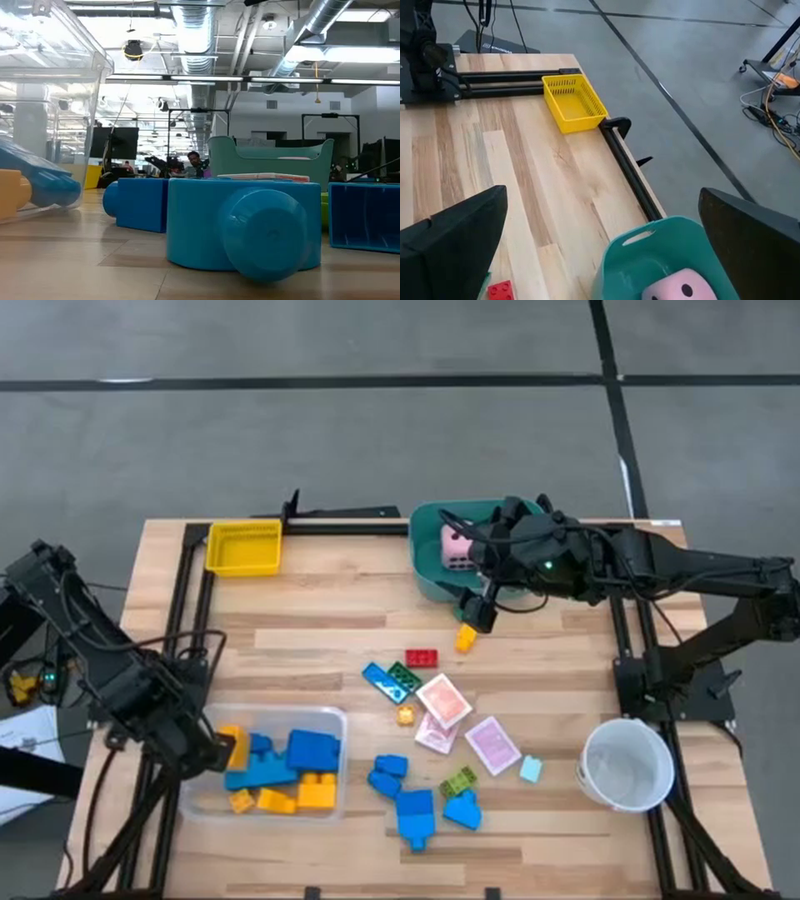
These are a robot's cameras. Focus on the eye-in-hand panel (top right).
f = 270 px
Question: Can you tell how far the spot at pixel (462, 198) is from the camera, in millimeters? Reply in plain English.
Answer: In camera coordinates, the spot at pixel (462, 198) has a depth of 453 mm.

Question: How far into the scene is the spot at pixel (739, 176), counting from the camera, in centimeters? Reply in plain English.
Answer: Measured from the camera, the spot at pixel (739, 176) is 204.7 cm away.

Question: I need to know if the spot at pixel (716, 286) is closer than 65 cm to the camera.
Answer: yep

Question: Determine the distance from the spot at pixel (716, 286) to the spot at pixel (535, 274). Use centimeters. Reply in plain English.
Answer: From the spot at pixel (716, 286) to the spot at pixel (535, 274) it is 27.2 cm.

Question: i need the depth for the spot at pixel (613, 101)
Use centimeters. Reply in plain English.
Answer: Seen from the camera, the spot at pixel (613, 101) lies at a depth of 216.5 cm.

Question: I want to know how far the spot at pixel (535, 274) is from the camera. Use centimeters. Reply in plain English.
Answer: Looking through the camera, the spot at pixel (535, 274) is about 41.4 cm away.

